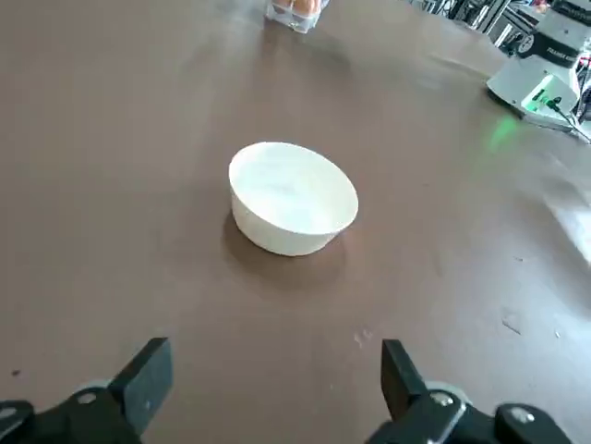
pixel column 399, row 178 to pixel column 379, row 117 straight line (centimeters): 15.6
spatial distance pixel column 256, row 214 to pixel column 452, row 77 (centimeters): 79.0
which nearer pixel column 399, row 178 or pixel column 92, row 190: pixel column 92, row 190
